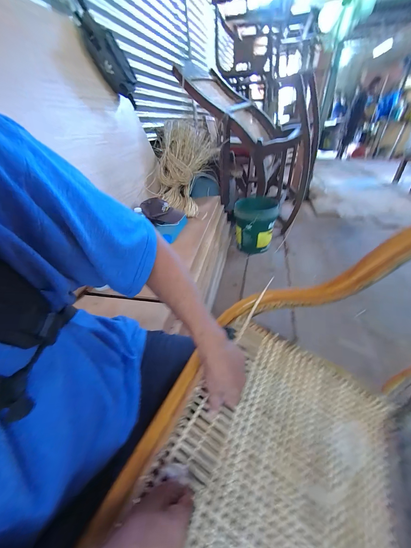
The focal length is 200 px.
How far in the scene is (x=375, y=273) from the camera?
1.175 ft

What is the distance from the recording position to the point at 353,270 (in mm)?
379

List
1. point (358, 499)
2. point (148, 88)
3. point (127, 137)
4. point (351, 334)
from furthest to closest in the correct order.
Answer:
point (148, 88) → point (127, 137) → point (351, 334) → point (358, 499)

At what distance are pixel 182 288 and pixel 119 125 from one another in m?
1.28

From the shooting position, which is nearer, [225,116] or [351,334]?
[351,334]

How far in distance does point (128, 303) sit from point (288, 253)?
123.7cm

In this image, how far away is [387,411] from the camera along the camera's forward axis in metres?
0.41

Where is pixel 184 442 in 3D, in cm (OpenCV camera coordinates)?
(-3.4, 26.9, 33.0)

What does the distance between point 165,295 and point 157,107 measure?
211.2 centimetres

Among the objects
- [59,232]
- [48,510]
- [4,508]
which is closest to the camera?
[59,232]

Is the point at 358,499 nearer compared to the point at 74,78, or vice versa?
the point at 358,499

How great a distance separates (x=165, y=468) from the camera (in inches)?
12.06

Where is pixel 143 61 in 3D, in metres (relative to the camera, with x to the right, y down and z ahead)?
(-0.483, -1.663, 1.536)

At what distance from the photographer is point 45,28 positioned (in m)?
0.84

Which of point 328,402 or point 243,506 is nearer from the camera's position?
point 243,506

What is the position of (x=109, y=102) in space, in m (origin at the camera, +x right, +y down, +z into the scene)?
(-0.524, -0.940, 1.079)

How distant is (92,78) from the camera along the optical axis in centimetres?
99.7

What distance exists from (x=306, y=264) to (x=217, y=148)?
124.7cm

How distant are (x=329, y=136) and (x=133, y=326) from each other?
8.090 ft

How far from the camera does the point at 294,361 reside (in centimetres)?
43.9

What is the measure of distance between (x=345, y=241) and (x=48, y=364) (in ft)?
5.51

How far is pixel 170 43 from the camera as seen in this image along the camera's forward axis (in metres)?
1.84

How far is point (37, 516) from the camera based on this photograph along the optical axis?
231 mm
